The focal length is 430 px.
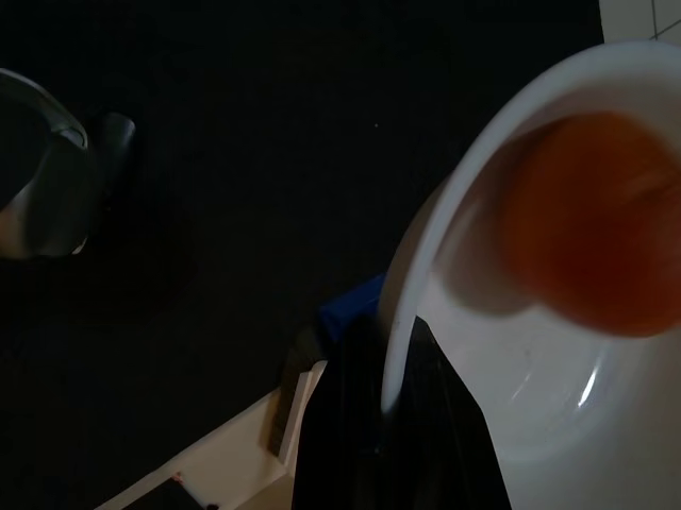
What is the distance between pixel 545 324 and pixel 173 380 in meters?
0.392

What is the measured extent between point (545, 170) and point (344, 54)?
427 millimetres

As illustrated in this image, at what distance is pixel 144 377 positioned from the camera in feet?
1.409

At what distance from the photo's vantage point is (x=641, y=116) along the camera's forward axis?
100 mm

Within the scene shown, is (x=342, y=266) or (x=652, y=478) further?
(x=342, y=266)

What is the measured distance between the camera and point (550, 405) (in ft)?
0.491

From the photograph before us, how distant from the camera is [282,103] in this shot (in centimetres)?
47.8

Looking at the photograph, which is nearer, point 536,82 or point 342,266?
point 536,82

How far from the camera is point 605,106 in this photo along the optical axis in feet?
0.321

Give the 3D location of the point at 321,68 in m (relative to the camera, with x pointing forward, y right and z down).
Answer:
(0.479, -0.021, -0.203)

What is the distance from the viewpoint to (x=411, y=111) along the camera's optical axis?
0.506m

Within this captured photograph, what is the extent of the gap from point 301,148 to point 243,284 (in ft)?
0.540

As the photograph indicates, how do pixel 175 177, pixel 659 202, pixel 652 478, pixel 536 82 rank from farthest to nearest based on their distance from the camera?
pixel 175 177, pixel 652 478, pixel 659 202, pixel 536 82

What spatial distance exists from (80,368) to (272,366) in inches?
7.37

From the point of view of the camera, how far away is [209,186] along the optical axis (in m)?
0.467

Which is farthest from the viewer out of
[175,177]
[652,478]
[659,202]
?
[175,177]

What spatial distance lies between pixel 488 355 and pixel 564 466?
5.1 centimetres

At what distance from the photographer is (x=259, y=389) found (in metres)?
0.454

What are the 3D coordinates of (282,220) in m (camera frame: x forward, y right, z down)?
(0.482, -0.065, -0.033)

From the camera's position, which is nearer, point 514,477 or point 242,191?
point 514,477

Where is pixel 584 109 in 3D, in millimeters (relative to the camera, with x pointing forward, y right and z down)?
(98, 56, -32)

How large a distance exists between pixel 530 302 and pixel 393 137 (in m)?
0.400

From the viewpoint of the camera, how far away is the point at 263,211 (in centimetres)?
47.8
